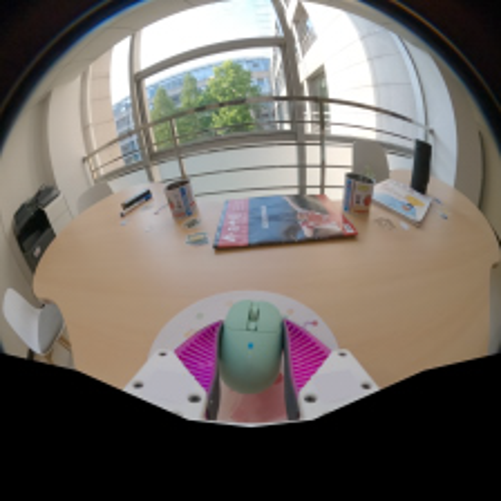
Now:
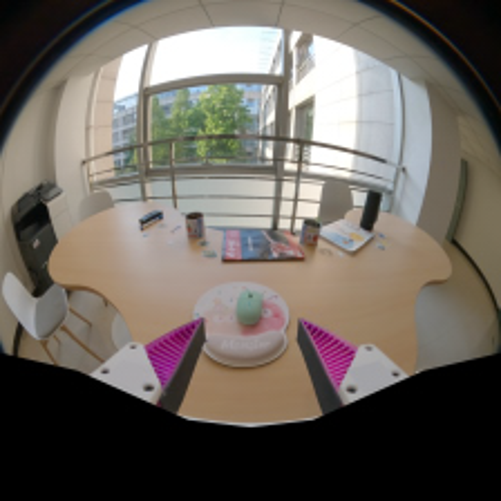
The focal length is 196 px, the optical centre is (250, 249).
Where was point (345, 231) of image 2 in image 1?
[399, 193]
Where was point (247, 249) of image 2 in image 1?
[259, 226]
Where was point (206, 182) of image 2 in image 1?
[218, 156]
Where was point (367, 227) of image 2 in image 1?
[421, 189]
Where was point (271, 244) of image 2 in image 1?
[300, 215]
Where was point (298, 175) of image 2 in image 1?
[322, 138]
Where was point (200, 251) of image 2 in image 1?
[184, 236]
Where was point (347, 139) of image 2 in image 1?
[369, 99]
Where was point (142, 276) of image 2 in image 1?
[102, 283]
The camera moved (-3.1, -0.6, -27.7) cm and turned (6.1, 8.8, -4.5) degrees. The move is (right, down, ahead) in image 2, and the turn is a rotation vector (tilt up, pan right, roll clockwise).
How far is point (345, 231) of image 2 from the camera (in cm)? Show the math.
Same point in image 1: (399, 193)
Lens distortion: too large to triangulate
Depth ≈ 83.3 cm
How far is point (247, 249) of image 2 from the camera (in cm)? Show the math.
Same point in image 1: (259, 226)
Lens distortion: small
Without the rotation = (259, 226) rotated by (-6.1, -8.8, 4.5) degrees = (230, 247)
Shift in x = 230 - 247 = -17 px
Pixels from centre = 230 - 250 = -20 px
Depth = (focal length * move right - pixels from centre * move ahead) / shift = (196 * (-3.1) - (-20) * (-27.7)) / (-17) = (-607.6 - 554) / (-17) = -1161.6 / (-17) = 68.3 cm
